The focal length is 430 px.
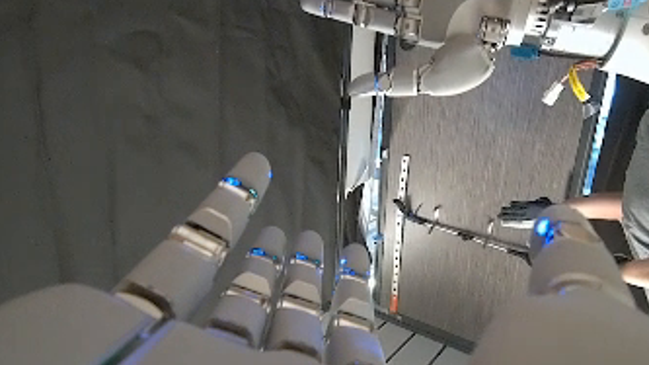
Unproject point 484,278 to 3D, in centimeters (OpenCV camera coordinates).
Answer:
(70.5, 38.8, 178.6)

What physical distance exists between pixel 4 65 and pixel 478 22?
61.2 cm

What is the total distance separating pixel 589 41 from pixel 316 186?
2.569ft

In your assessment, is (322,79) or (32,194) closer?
(32,194)

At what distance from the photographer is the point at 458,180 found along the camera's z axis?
1778 millimetres

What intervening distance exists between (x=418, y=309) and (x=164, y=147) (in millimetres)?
1559

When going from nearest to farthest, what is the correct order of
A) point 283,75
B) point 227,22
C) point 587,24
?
point 587,24, point 227,22, point 283,75

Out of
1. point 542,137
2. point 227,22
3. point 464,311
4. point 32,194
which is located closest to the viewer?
point 32,194

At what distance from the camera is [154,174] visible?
32.04 inches

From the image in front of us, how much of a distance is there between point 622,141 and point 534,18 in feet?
4.53

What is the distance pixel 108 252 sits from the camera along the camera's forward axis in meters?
0.79

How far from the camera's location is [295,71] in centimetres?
95.4

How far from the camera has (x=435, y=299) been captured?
1.96 m

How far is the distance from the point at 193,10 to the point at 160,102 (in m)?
0.15

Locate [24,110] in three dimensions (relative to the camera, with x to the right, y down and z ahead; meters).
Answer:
(-0.407, -0.084, 0.672)

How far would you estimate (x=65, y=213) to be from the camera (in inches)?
28.88

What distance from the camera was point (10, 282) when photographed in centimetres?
69.5

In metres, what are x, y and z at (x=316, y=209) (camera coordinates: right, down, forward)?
(-0.014, 0.068, 1.087)

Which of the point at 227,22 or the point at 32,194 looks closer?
the point at 32,194

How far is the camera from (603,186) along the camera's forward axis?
4.791ft

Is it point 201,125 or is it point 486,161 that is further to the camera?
point 486,161

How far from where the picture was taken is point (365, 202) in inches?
81.98

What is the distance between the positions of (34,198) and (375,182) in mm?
1498
